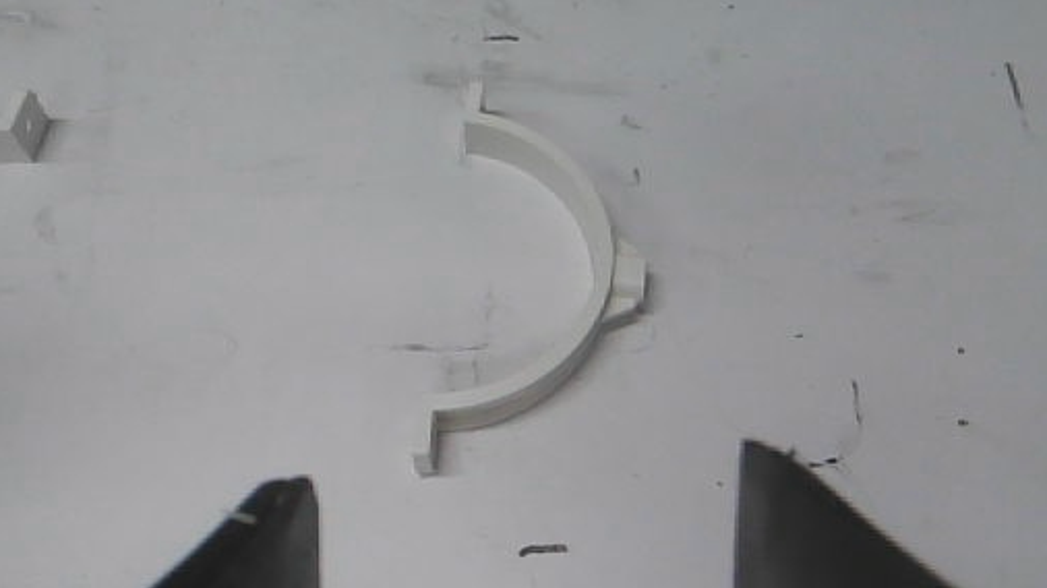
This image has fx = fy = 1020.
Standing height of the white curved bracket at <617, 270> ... 0.7 inches
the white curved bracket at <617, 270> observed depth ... 14.1 inches
